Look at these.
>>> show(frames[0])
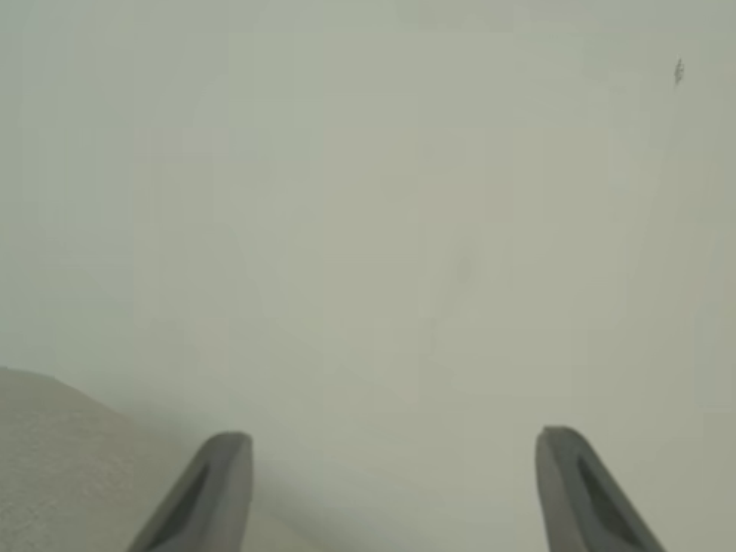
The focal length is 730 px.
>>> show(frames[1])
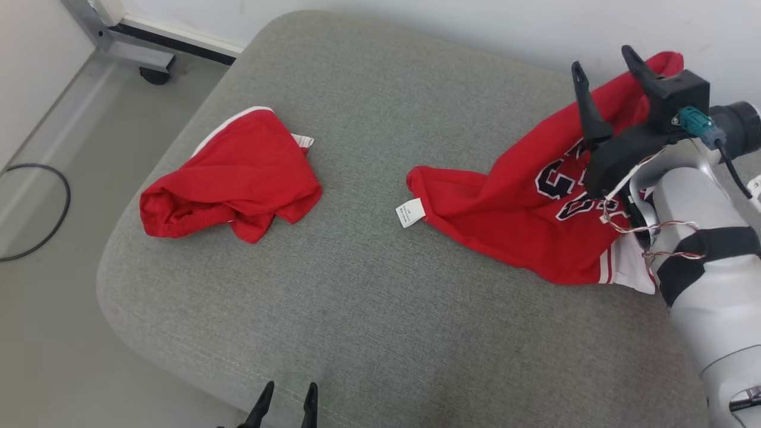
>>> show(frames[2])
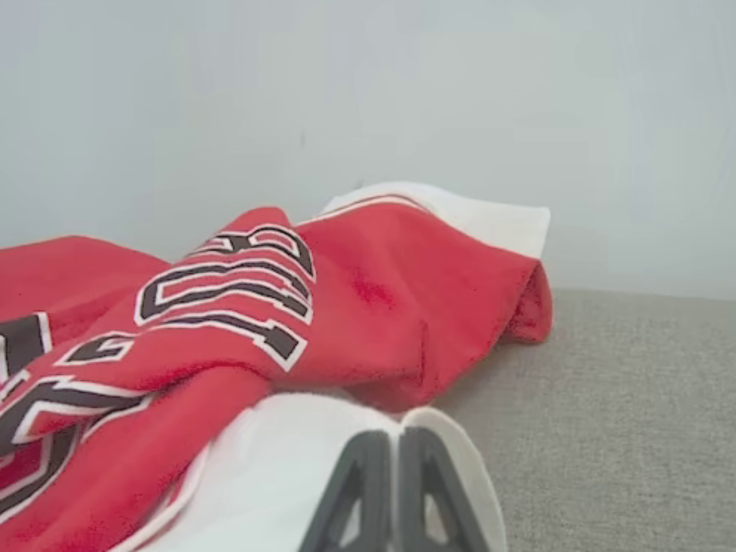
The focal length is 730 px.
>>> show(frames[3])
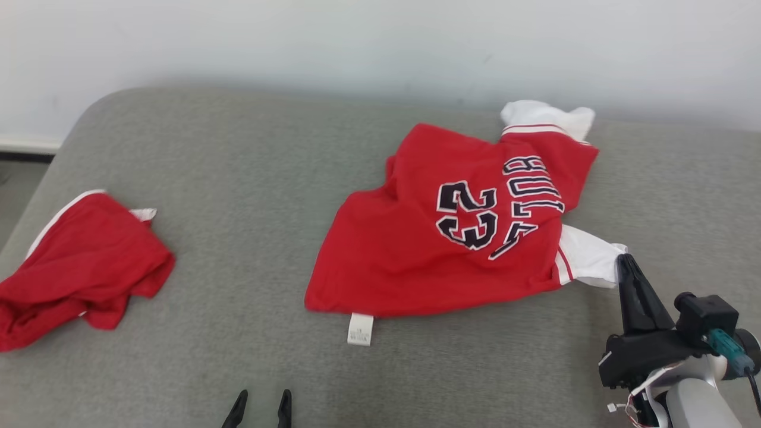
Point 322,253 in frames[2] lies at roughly 0.273 m from the camera.
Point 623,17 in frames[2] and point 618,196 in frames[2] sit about 0.105 m from each other.
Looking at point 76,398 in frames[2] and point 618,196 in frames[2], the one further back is point 618,196 in frames[2].
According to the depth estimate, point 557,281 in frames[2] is 0.524 m from the camera.
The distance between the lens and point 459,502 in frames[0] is 0.440 m.
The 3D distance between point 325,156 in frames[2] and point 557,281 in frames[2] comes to 0.182 m.
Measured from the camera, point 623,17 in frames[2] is 0.458 m away.
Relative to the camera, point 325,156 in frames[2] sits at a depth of 0.530 m.
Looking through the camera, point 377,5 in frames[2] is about 0.488 m away.
